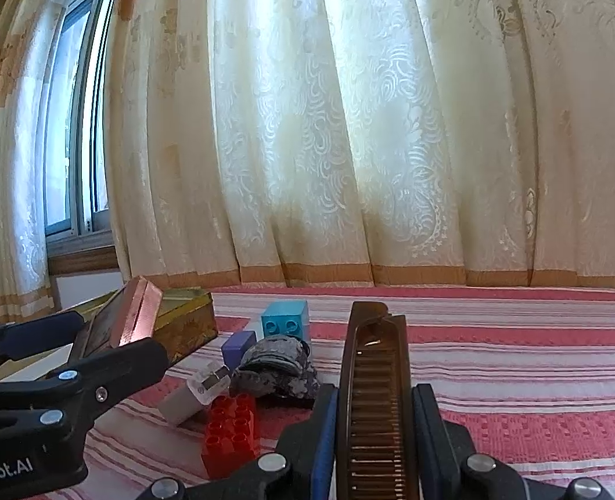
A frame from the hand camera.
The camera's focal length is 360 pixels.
From where this photo was taken, how far away is the brown folding comb @ (x=377, y=436) in cm? Write numbers in words.

nine centimetres

Camera distance of the spot at (x=387, y=19) in cm? Write numbers in words.

forty-eight centimetres

Does the spot at (x=348, y=374) lie beyond 5 centimetres of the camera?

yep

How far apart, point to point, are the brown folding comb @ (x=377, y=436) and the spot at (x=387, y=19) in cm? Write numbers in words.

fifty-nine centimetres

Which one is closer to the lens, the spot at (x=540, y=389) or the spot at (x=385, y=28), in this image?

the spot at (x=540, y=389)

I want to know how far the spot at (x=337, y=27) is from the camera. Give it in cm. Write numbers in words.

fifty-three centimetres

